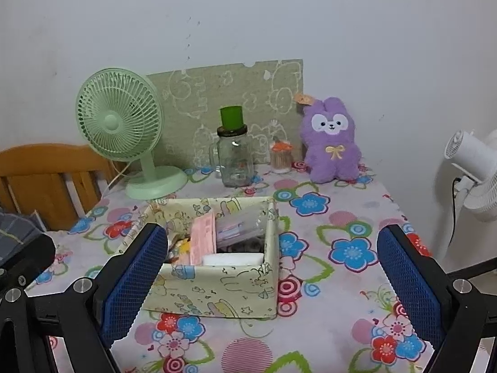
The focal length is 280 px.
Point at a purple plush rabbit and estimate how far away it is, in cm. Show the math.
Location: (327, 125)
Edges: (305, 144), (354, 136)
Apparent size = √((354 − 305)² + (144 − 136)²) = 50 px
Real size ≈ 11.9 cm
Depth = focal length × real size / apparent size = 280 × 11.9 / 50 = 66.6 cm
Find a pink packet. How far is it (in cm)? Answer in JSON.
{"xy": [204, 224], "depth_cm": 36.7}
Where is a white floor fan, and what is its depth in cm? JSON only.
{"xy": [495, 165], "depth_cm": 57.2}
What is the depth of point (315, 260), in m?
0.40
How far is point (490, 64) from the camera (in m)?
0.68
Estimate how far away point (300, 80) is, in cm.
71.1
